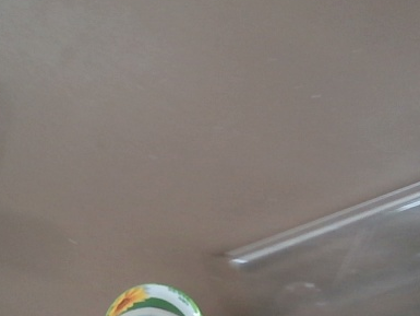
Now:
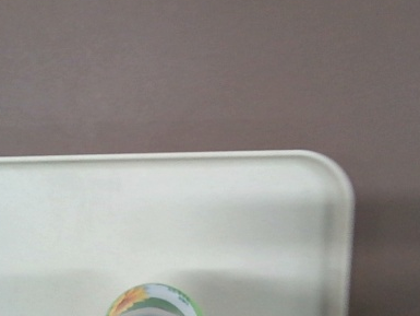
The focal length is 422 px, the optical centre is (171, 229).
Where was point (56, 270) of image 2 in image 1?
out of view
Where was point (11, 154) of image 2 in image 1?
out of view
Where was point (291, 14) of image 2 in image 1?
out of view
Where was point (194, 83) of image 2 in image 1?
out of view
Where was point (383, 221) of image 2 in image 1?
[9, 135]
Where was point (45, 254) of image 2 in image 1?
out of view
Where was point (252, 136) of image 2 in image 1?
out of view
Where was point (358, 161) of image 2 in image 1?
[2, 86]
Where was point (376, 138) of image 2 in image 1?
[18, 74]
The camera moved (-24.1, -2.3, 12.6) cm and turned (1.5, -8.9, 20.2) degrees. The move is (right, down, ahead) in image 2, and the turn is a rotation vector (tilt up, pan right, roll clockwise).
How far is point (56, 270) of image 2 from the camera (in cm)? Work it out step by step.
In image 1: out of view, so can't triangulate
Estimated depth ~ 29.8 cm
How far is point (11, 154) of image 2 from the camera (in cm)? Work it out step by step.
In image 1: out of view, so can't triangulate
Estimated depth ~ 28.6 cm
